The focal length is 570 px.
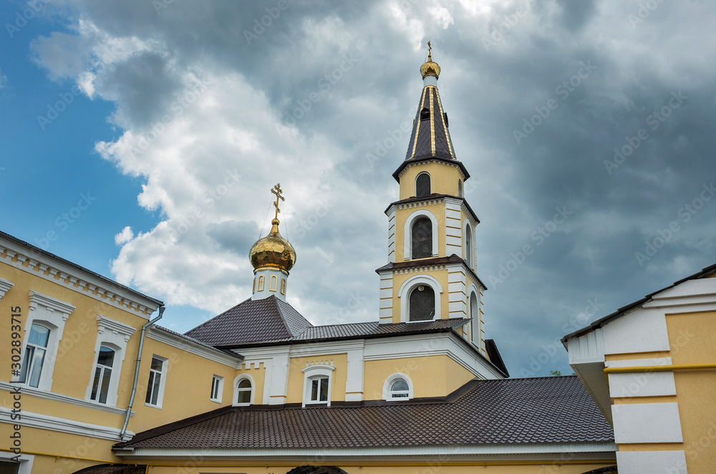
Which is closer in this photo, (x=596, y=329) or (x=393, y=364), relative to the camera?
(x=596, y=329)

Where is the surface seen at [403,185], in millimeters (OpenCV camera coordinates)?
(1867, -2132, 23281)

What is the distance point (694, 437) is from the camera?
7047 mm

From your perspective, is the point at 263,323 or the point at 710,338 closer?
the point at 710,338

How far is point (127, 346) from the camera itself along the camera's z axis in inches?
604

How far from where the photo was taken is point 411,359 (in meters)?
17.9

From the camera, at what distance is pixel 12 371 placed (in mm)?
12250

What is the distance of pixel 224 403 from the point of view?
19.0 metres

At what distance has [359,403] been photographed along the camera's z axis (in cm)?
1778

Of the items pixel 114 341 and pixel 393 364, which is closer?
pixel 114 341

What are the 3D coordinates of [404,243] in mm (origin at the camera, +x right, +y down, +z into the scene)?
(1812, 263, 21906)

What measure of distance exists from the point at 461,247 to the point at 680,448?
1442cm

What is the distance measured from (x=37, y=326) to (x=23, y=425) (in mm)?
2189

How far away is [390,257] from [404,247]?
70 cm

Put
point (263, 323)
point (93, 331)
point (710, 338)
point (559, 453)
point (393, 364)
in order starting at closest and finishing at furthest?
point (710, 338) < point (559, 453) < point (93, 331) < point (393, 364) < point (263, 323)

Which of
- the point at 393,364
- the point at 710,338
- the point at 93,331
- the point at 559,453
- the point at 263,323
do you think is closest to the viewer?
the point at 710,338

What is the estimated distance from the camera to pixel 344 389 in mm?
18234

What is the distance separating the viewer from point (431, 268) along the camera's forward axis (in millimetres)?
20844

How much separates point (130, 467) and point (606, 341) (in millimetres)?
12486

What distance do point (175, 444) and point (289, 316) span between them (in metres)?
8.35

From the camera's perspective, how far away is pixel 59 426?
43.1ft

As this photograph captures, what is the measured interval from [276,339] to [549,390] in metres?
9.16

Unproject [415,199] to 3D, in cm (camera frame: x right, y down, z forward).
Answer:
(226, -147, 2222)
